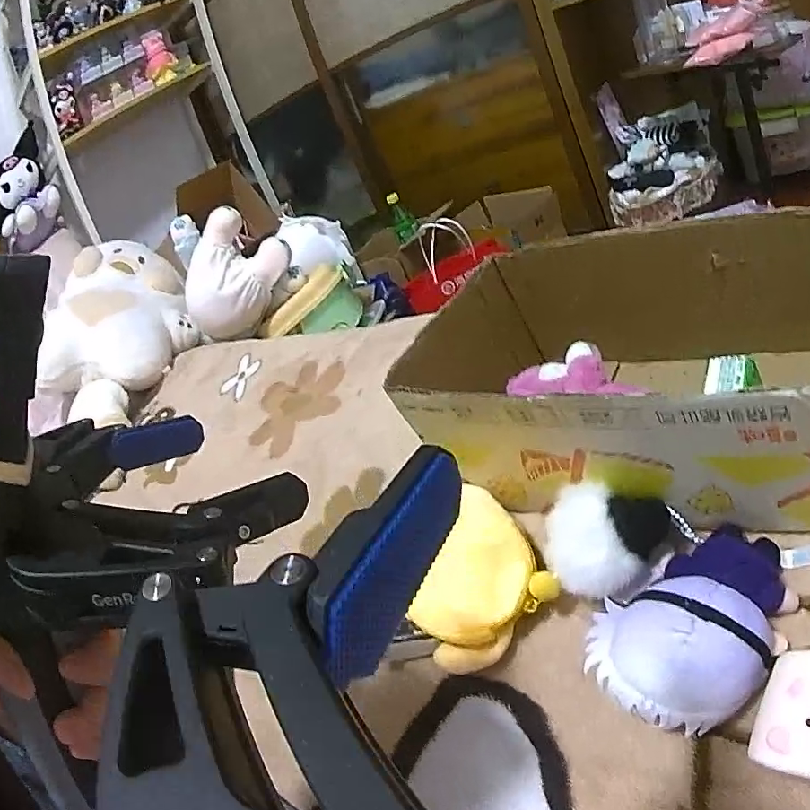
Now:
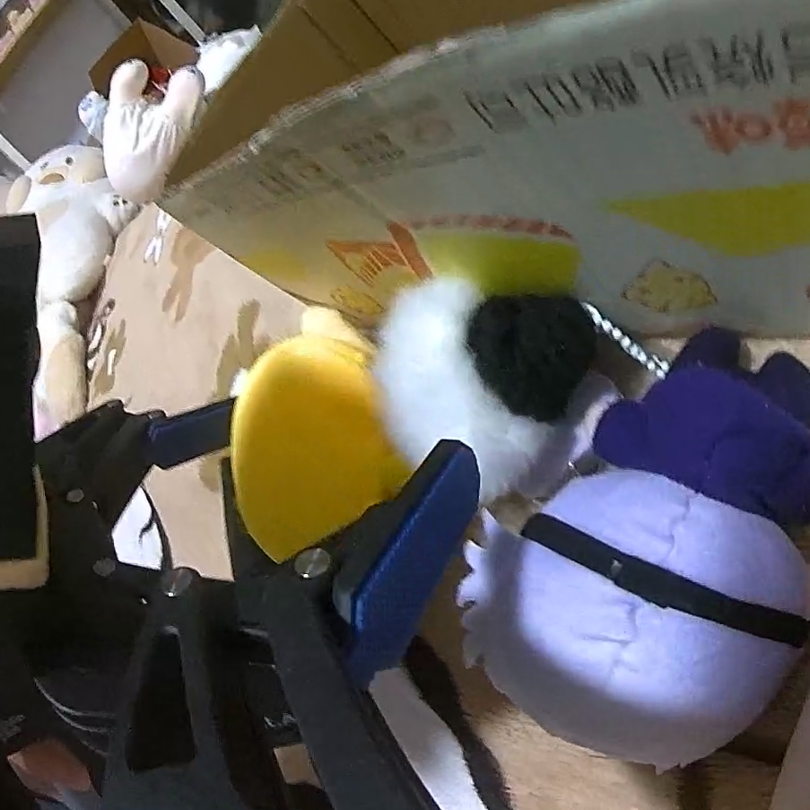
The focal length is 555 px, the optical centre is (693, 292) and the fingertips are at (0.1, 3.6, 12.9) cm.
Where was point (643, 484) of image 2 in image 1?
[696, 578]
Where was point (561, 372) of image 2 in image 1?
[651, 537]
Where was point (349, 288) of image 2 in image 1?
[509, 478]
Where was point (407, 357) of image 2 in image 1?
[573, 517]
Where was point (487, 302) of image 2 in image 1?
[614, 498]
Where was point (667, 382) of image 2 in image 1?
[705, 545]
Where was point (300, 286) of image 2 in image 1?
[469, 471]
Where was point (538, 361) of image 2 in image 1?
[643, 528]
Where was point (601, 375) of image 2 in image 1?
[668, 543]
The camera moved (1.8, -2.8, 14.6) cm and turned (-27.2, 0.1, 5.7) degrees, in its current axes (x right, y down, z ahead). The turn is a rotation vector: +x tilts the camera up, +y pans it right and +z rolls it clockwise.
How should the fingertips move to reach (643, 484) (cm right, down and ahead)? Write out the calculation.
In image 1: (696, 578)
Lens distortion: too large to triangulate
Depth ≈ 10.6 cm
Right of the camera = (x - centre x) · depth / focal length = (643 - 693) · 10.6 / 555 = -1.0 cm
Down from the camera = (y - centre y) · depth / focal length = (484 - 292) · 10.6 / 555 = 3.7 cm
From the fingertips = (right, down, depth) - fingertips = (-1.0, 3.7, 10.6) - (0.1, 3.6, 12.9) = (-1.1, 0.1, -2.3) cm
If I closed now, would that point be between the fingertips? yes
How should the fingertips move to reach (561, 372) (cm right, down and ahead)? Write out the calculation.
In image 1: (651, 537)
Lens distortion: too large to triangulate
Depth ≈ 13.3 cm
Right of the camera ≈ -3.3 cm
Down from the camera ≈ 2.0 cm
From the fingertips = (right, down, depth) - fingertips = (-3.3, 2.0, 13.3) - (0.1, 3.6, 12.9) = (-3.4, -1.6, 0.4) cm
If I closed now, would that point be between the fingertips? maybe
